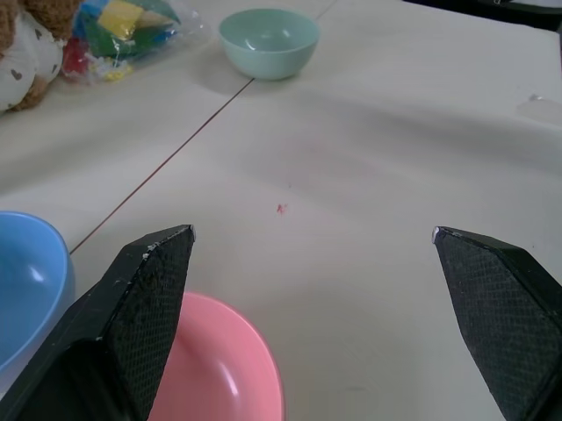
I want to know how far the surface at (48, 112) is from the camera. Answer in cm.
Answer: 36.3 centimetres
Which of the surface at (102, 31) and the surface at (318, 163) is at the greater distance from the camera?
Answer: the surface at (102, 31)
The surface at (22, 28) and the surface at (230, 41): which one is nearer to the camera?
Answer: the surface at (22, 28)
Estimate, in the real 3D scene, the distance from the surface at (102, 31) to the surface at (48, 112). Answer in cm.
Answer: 11.7 centimetres
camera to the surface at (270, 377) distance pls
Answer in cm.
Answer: 16.7 centimetres
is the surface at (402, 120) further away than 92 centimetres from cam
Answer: no
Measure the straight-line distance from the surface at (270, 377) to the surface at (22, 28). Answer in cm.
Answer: 37.4 centimetres
